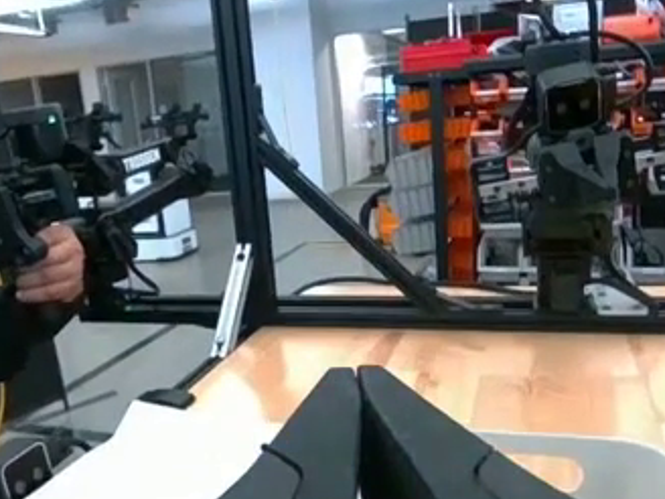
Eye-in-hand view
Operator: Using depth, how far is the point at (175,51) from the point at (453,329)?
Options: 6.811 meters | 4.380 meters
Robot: 4.380 meters
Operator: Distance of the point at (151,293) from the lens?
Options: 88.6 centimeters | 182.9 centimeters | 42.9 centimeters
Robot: 88.6 centimeters
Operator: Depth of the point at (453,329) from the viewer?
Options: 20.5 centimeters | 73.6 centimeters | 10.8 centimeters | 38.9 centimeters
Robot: 73.6 centimeters
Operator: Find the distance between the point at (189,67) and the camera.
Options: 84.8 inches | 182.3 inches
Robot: 182.3 inches
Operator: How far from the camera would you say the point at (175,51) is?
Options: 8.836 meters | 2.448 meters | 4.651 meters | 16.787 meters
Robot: 4.651 meters
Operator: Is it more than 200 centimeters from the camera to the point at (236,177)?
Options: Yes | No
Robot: No
